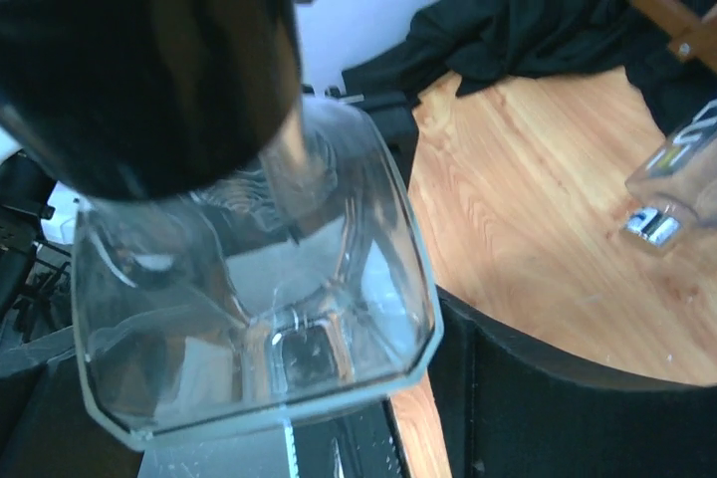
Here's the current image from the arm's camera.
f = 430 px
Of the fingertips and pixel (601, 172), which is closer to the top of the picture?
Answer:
Pixel (601, 172) is closer to the top edge than the fingertips.
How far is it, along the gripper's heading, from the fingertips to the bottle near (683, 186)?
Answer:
The forward distance from the fingertips along the gripper's pointing direction to the bottle near (683, 186) is 0.135m.
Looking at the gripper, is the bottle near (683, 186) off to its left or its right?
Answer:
Relative to the gripper, the bottle near (683, 186) is on the right.
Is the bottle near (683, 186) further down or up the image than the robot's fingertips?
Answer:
In the image, the bottle near (683, 186) appears further up.
